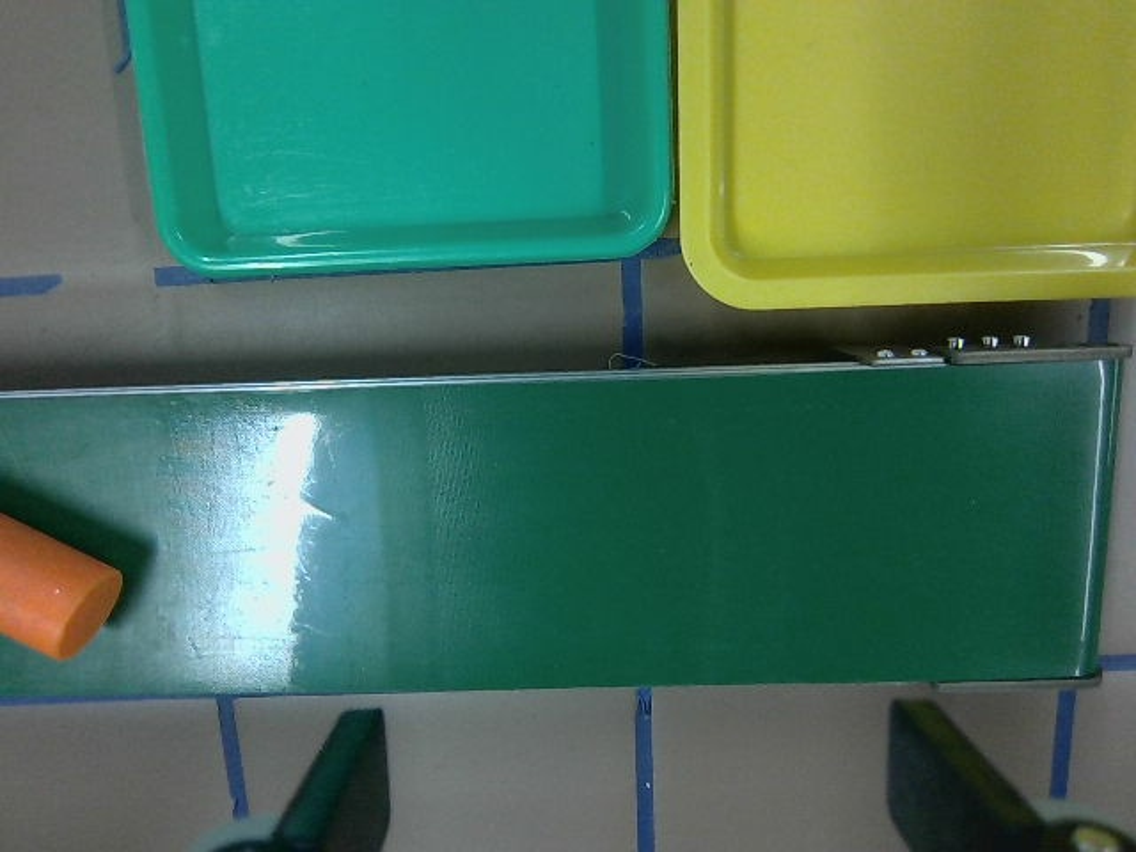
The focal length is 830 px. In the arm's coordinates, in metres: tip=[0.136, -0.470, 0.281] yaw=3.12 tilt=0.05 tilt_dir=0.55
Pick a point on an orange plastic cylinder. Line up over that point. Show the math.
Orange plastic cylinder: at (57, 590)
Spot straight below the gripper: (620, 485)
Offset right in the image ≈ -0.251 m
Offset up in the image ≈ -0.037 m
Image right, in the arm's axes = (cos(yaw), sin(yaw)) = (cos(3.12), sin(3.12)) = (-1.000, 0.022)
Image up, in the arm's axes = (-sin(yaw), cos(yaw)) = (-0.022, -1.000)
Move = offset right × image right + offset up × image up = -0.251 × (-1.000, 0.022) + (-0.037) × (-0.022, -1.000) = (0.252, 0.031) m
Target = tip + move = (0.136, -0.470) + (0.252, 0.031) = (0.388, -0.439) m
Length of the move = √(0.252² + 0.031²) = 0.254 m
Lined up to begin with (within 0.02 m)? 0.254 ≥ 0.02, so no
